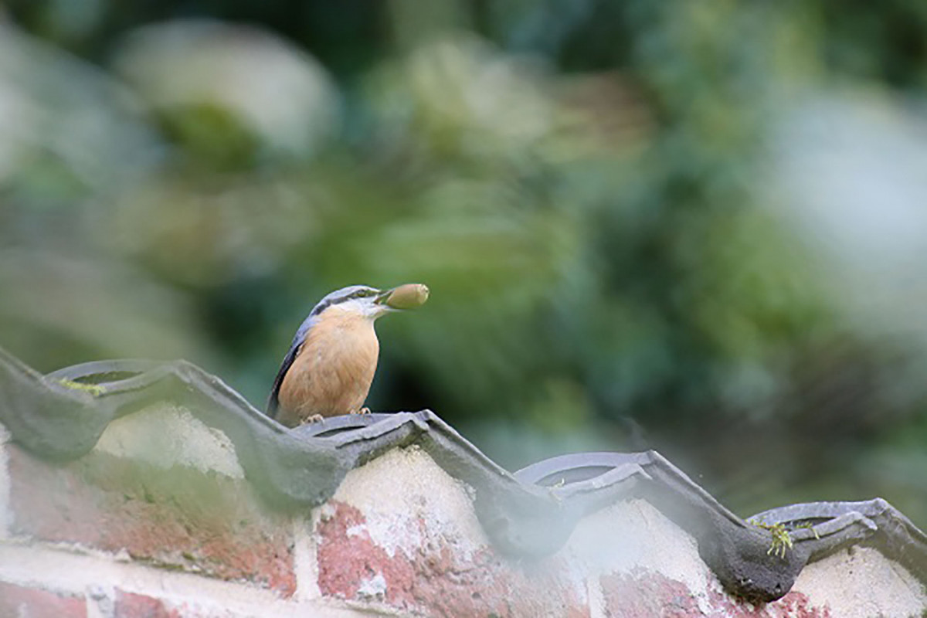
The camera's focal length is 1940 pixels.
Next: pixel 15,93 or the red brick at pixel 154,515, which is closer to the camera? -> pixel 15,93
Is the distance from the camera to pixel 453,158 greater than the distance to pixel 59,273? -> Yes
depth of pixel 45,217
Give it in centimetres. Number only. -> 87.4
